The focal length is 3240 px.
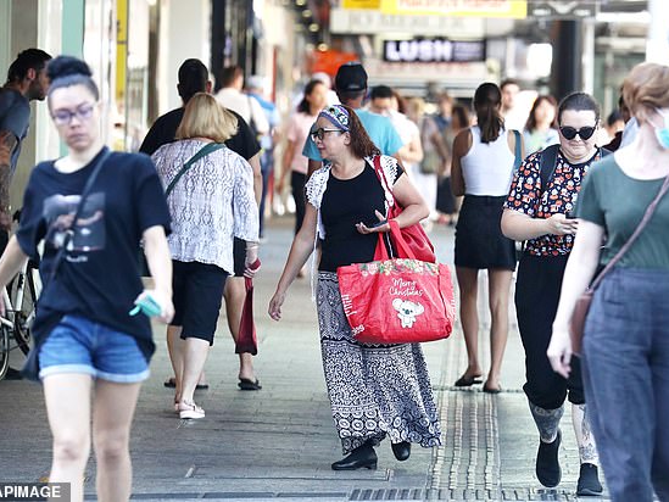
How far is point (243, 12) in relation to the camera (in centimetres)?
4582

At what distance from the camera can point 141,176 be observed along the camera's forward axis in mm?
10932

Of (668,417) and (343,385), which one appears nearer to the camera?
(668,417)

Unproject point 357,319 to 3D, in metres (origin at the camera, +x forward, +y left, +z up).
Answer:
(14.91, -0.11, -0.32)

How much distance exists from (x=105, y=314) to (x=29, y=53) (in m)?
9.28

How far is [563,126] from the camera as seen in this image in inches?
555

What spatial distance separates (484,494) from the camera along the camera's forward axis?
1459cm

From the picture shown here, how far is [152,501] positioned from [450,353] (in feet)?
35.0

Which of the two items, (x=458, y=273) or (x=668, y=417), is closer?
(x=668, y=417)

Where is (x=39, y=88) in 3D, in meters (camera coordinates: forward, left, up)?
(19.59, 1.78, 0.98)

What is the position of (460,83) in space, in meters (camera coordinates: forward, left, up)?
(74.49, -2.89, 3.86)

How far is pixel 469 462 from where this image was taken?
16169 mm

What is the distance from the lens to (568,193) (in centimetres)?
1419

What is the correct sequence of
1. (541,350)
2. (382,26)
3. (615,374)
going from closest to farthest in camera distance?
(615,374) → (541,350) → (382,26)

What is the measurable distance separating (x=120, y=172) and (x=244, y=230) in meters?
6.94

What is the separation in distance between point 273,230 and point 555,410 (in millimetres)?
33795

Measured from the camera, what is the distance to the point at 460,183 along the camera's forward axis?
2068cm

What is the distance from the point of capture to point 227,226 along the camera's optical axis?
57.9ft

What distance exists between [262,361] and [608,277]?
11898 millimetres

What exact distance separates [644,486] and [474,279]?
1014cm

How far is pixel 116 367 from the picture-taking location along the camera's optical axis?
10.8 meters

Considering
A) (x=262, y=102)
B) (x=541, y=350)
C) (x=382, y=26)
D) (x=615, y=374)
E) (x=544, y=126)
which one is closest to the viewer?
(x=615, y=374)

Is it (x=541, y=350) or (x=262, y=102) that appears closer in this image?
(x=541, y=350)
